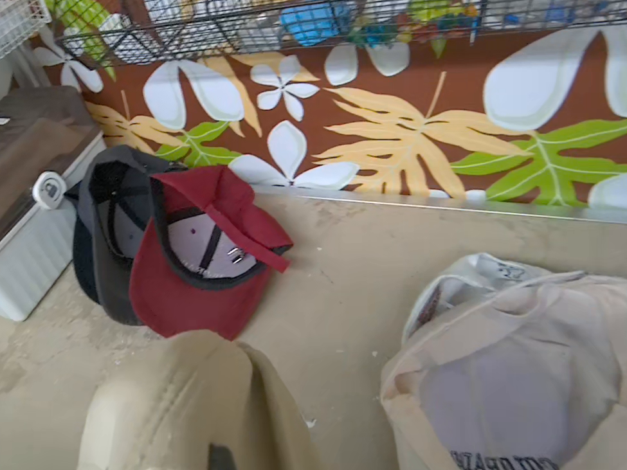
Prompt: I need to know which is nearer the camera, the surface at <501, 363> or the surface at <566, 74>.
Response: Looks like the surface at <501, 363>.

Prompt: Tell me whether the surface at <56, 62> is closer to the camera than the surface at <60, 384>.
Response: Nope

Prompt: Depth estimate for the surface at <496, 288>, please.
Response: Looks like 50.0 centimeters.

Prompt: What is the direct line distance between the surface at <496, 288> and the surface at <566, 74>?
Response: It comes to 23.8 centimeters.

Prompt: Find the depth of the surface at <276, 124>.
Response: 68.6 centimeters or so.

